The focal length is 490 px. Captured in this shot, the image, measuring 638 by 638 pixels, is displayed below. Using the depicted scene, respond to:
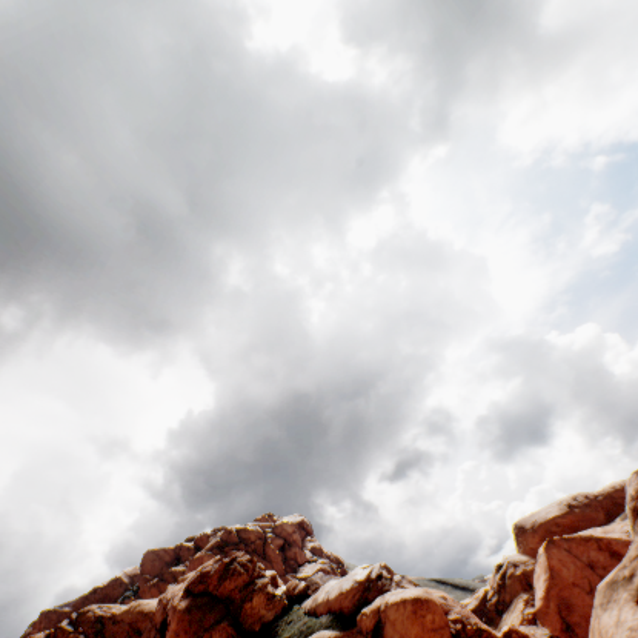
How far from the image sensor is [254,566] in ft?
162

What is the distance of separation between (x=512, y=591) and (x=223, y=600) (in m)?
41.4

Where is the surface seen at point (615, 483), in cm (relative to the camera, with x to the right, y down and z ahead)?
(4311, 2446, 7280)

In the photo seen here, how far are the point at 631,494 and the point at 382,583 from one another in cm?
2825

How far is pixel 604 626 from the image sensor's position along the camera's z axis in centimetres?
1187

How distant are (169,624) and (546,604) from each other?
132 feet

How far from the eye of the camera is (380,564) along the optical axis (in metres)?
40.3

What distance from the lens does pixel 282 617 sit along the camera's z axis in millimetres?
43280

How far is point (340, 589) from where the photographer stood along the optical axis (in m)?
38.7

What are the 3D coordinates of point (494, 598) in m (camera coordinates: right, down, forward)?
(24.50, 39.85, 68.56)

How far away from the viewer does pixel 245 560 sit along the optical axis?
164 ft

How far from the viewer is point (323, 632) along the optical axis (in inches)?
1391

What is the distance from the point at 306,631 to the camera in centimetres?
3843

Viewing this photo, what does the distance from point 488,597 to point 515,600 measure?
567cm

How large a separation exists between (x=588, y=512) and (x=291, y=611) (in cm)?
4809

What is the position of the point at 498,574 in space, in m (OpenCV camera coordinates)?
(25.53, 36.94, 69.84)

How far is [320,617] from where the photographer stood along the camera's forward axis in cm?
3912

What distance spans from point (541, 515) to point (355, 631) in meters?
48.5
